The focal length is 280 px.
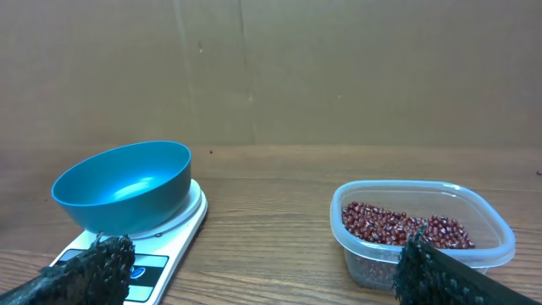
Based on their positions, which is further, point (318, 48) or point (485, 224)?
point (318, 48)

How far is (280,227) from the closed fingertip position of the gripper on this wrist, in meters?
0.30

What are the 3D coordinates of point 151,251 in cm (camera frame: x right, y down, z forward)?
(-14.2, 12.1, 32.9)

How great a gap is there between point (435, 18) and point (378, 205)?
0.37 m

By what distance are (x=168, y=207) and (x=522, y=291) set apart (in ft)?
1.27

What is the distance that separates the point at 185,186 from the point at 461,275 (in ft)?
1.10

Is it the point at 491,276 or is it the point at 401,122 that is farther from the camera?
the point at 401,122

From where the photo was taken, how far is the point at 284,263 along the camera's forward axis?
32.6 cm

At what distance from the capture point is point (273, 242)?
14.10 inches

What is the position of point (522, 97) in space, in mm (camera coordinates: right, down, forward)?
(470, -99, 506)

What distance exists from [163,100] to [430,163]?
0.59 m

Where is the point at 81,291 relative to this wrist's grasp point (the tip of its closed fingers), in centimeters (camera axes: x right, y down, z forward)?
(-4.7, 0.1, -2.5)

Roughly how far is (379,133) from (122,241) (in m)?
0.58

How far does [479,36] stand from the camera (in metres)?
0.48

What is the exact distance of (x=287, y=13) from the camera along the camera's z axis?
0.52 metres

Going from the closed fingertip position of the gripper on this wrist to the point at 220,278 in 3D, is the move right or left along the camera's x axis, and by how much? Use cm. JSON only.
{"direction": "left", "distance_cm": 5.5}

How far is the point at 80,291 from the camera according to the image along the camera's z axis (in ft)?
0.23

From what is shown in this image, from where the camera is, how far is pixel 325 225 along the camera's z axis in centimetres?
38.1

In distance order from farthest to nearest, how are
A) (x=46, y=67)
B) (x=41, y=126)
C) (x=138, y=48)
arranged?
(x=41, y=126)
(x=46, y=67)
(x=138, y=48)

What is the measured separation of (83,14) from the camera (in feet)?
1.98

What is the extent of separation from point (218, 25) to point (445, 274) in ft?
1.92

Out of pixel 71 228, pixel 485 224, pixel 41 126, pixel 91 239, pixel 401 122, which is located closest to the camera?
pixel 485 224

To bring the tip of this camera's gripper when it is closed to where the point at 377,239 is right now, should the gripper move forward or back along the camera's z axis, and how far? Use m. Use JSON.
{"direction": "forward", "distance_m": 0.179}

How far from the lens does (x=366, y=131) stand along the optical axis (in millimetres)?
592

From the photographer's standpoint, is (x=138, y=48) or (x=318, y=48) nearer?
(x=318, y=48)

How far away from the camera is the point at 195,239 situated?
0.38m

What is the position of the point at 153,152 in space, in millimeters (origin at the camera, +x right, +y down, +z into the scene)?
(-181, 3, 431)
